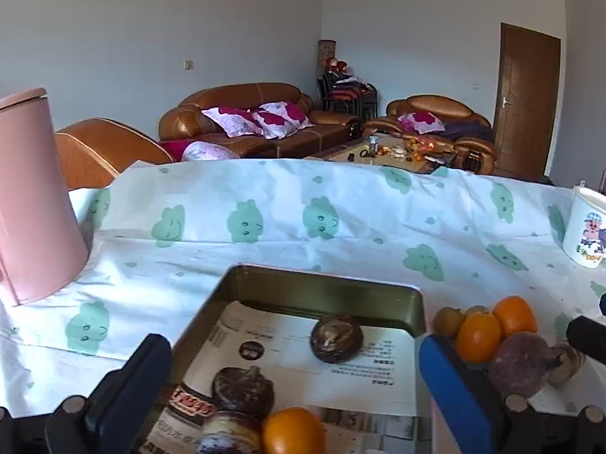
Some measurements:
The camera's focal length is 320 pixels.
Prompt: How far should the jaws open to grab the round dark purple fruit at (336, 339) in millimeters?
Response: 38

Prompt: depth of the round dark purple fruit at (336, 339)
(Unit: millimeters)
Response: 212

